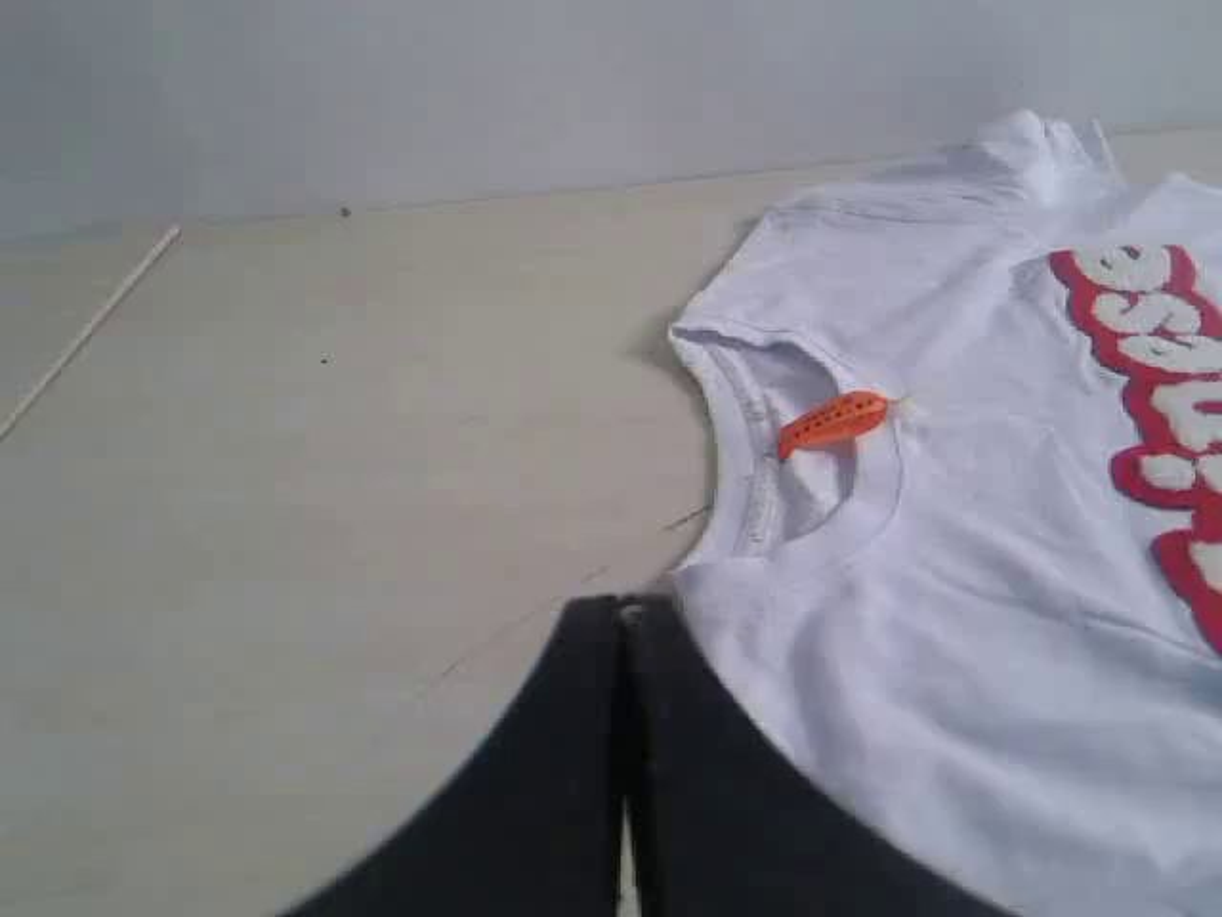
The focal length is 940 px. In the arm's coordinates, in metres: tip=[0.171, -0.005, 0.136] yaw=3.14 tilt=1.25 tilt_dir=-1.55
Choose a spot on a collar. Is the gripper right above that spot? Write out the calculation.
Collar: at (802, 478)
Spot straight below the gripper: below the image
Gap right in the image ≈ 0.066 m
Gap up in the image ≈ 0.213 m
Image right, in the arm's axes = (cos(yaw), sin(yaw)) = (cos(3.14), sin(3.14)) = (-1.000, 0.002)
Image up, in the arm's axes = (-sin(yaw), cos(yaw)) = (-0.002, -1.000)
Move = gap right × image right + gap up × image up = 0.066 × (-1.000, 0.002) + 0.213 × (-0.002, -1.000) = (-0.066, -0.213) m
Goal = tip + move = (0.171, -0.005) + (-0.066, -0.213) = (0.105, -0.218) m
Distance to move = √((-0.066)² + (-0.213)²) = 0.223 m
Lined up (within 0.02 m)? 0.223 ≥ 0.02, so no
